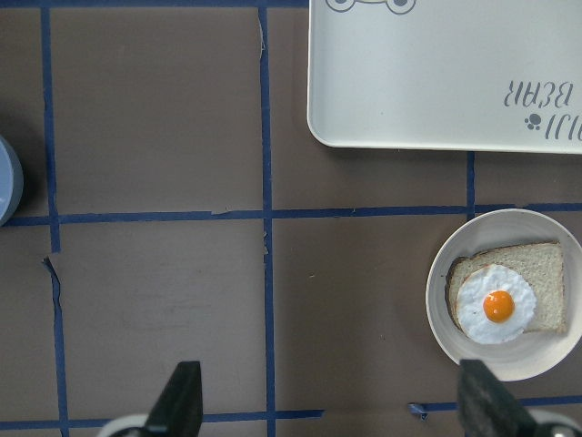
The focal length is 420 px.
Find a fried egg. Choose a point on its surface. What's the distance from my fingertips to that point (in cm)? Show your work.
Where the fingertips would meet: at (326, 371), depth ≈ 16.0 cm
Fried egg: at (496, 299), depth ≈ 47.1 cm
Ahead = object depth - fingertip depth = 47.1 - 16.0 = 31.1 cm
Right of the fingertips ≈ 21.4 cm
Down from the fingertips ≈ 3.2 cm
Distance = √(ahead² + right² + down²) = √(31.1² + 21.4² + 3.2²) = 37.9 cm
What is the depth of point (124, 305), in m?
0.48
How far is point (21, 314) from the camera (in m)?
0.48
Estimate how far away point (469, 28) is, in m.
0.48
